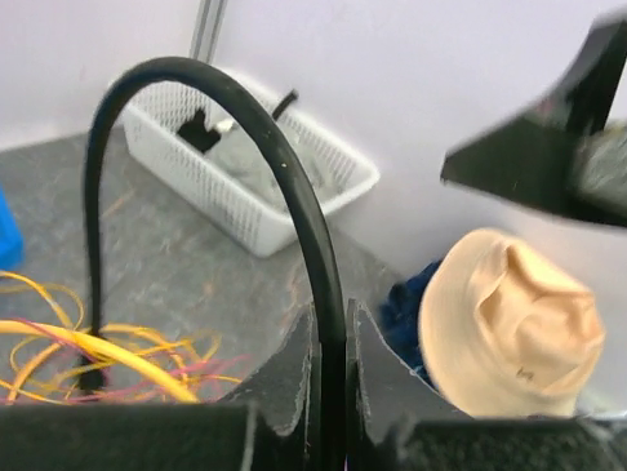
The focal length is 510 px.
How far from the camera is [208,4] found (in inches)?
32.96

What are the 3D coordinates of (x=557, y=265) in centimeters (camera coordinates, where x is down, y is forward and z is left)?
(4.2, 69.6, -34.7)

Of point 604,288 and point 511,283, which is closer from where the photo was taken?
point 511,283

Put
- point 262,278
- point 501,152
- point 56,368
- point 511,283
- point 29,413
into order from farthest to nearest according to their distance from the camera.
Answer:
point 262,278 > point 511,283 > point 56,368 > point 501,152 > point 29,413

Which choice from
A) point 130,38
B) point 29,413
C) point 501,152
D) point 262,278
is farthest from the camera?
point 130,38

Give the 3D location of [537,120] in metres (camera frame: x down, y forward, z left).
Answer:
(-0.051, 0.218, -0.099)

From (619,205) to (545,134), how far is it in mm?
93

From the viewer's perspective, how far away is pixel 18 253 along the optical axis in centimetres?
51.3

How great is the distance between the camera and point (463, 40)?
663mm

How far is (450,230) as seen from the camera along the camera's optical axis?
0.768m

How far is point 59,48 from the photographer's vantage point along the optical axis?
69.3 cm

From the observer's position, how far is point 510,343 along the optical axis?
55.8cm

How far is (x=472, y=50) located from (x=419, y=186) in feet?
0.679

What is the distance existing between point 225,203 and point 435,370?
335 mm

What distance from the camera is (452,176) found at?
21.4 cm

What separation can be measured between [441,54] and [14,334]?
604 millimetres

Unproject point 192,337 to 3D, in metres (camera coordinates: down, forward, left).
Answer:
(0.112, 0.559, 0.132)

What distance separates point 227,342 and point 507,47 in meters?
0.503

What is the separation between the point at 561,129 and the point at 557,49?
463mm

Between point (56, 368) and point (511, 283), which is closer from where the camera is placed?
point (56, 368)

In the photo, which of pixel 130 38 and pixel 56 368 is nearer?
pixel 56 368

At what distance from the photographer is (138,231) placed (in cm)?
65.6

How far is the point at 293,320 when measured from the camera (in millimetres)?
630
